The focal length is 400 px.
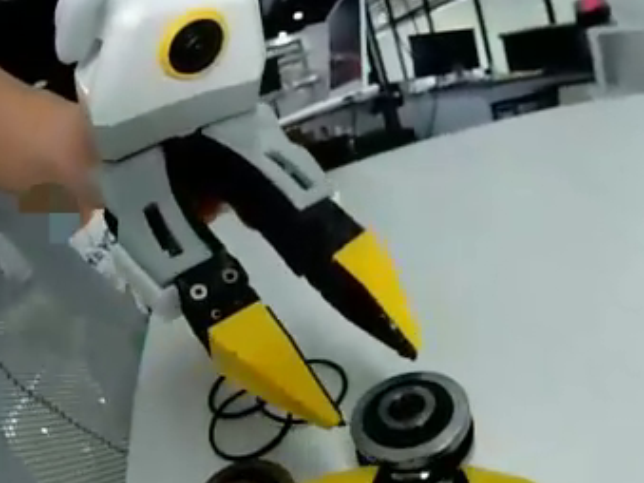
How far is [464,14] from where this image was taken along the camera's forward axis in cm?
318.5

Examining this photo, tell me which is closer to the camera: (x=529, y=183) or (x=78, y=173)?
(x=78, y=173)

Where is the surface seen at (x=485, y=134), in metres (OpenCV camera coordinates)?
(0.274, -0.191, 0.638)

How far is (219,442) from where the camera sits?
0.545 feet

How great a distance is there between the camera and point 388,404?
0.425 feet

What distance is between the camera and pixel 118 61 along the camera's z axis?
4.10 inches

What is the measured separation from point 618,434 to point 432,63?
2547 millimetres

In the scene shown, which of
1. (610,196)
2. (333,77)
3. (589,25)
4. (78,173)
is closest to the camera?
(78,173)

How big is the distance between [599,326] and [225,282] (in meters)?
0.162

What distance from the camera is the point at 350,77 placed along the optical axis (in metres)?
0.764

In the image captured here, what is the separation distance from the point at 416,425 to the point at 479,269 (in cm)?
14.1

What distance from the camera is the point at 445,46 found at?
89.07 inches

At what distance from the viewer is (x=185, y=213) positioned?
139mm

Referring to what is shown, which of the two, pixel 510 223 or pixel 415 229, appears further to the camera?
pixel 415 229

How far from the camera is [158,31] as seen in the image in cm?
10.6

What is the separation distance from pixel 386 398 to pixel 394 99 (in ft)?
2.545

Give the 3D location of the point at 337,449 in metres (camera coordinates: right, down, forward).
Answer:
(0.003, 0.081, 0.143)

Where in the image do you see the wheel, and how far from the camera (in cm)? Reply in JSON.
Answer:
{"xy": [411, 421], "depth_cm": 12.0}
